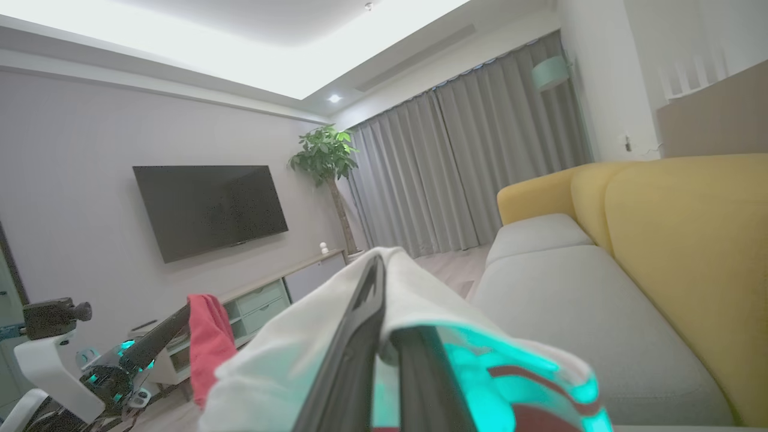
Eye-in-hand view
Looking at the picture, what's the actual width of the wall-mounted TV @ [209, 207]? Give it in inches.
29.0 in
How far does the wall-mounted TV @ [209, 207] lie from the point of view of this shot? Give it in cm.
249.4 cm
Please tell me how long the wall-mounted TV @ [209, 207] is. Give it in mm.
1194 mm
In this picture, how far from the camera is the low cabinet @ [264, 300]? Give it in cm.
242.0 cm
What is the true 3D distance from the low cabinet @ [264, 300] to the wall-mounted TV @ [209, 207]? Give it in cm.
92.5 cm
